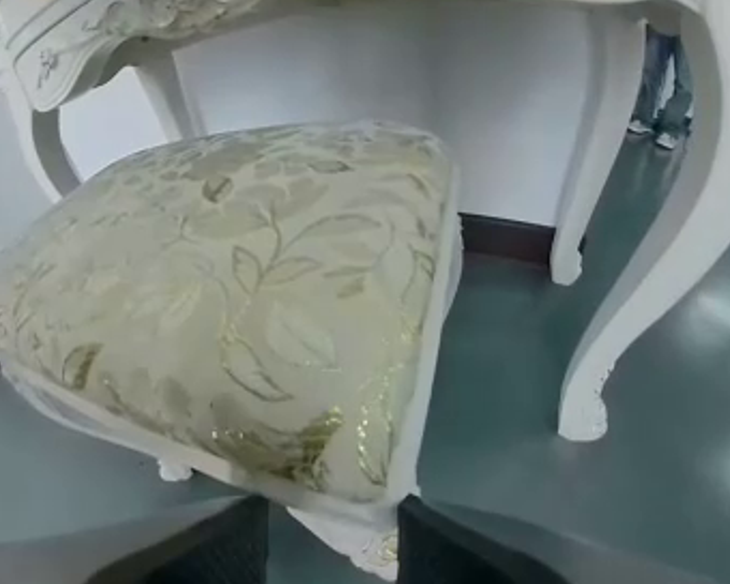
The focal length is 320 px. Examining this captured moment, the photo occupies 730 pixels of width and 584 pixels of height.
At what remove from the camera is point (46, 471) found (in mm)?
414

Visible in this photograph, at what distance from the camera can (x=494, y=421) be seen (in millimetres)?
491

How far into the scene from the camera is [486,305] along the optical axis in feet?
2.230

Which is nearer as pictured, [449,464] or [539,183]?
[449,464]

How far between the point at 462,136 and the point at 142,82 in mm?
734

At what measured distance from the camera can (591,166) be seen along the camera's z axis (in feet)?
1.683

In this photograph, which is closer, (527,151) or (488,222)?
(527,151)

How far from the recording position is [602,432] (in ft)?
1.369

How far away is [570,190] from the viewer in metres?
0.590

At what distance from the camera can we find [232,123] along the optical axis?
76.7cm

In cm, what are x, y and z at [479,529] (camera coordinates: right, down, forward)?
(2.9, 5.6, 6.4)

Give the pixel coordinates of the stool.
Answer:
(230, 282)

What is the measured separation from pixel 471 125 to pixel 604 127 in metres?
0.251

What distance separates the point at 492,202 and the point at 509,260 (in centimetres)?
14.8

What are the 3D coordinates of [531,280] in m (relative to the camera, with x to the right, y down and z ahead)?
(0.385, -0.035, 0.720)

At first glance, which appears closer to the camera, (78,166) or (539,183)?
(539,183)

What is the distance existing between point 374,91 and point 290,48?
19.8cm

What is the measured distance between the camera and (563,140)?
1.904 feet
